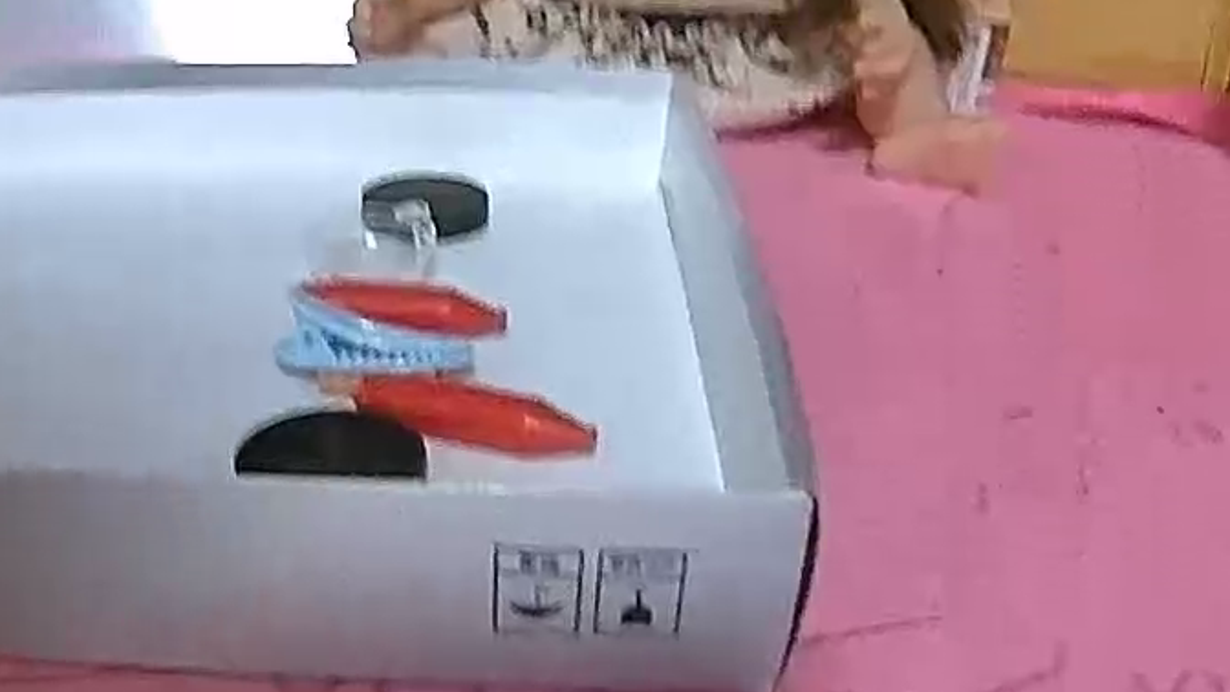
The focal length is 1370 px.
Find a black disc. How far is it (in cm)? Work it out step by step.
Location: (449, 198)
Edges: (362, 202), (490, 212)
Size in the image = sqrt((490 - 362)^2 + (212 - 202)^2) = 128 px
Physical size ≈ 3.4 cm
Depth = focal length * physical size / size in the image = 1370 * 3.4 / 128 = 36.4 cm
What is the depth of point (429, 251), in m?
0.328
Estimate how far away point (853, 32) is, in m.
0.400
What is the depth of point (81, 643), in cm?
19.8
